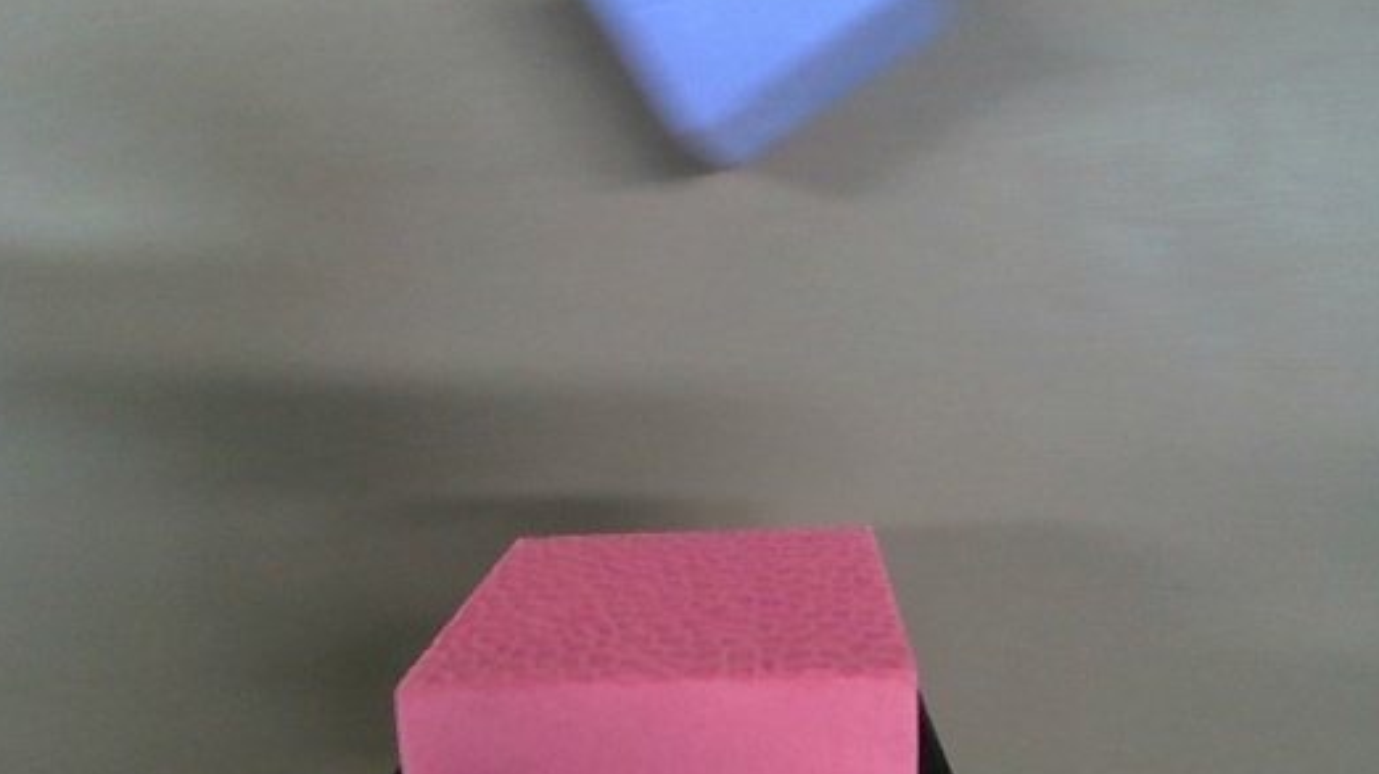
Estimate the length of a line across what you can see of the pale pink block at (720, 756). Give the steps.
True span: about 5.9 cm
Edge pixels: (402, 756), (915, 756)
Span in the image = 915 - 402 = 513 px
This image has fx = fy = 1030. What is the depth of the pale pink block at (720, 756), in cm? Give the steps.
Distance from the camera = focal length * true span / span in the image = 1030 * 5.9 / 513 = 11.8 cm
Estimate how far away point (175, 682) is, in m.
0.284
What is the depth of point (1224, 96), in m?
0.250
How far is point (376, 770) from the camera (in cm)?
28.0
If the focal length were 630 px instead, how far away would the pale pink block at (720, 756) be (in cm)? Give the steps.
Distance from the camera = focal length * true span / span in the image = 630 * 5.9 / 513 = 7.2 cm
